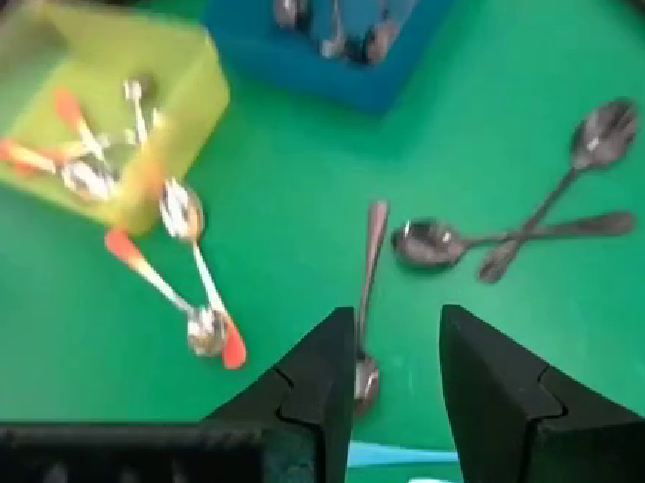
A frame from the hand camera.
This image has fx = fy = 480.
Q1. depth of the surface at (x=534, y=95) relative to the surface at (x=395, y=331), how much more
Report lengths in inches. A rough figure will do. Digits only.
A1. 2

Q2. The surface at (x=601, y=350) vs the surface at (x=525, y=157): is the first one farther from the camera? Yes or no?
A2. no

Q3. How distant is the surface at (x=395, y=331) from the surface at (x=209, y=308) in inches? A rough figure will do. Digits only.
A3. 6

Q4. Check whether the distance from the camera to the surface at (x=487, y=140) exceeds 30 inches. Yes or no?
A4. no

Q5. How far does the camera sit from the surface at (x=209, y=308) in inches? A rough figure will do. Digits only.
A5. 15

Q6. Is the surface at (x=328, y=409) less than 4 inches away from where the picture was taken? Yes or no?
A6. yes

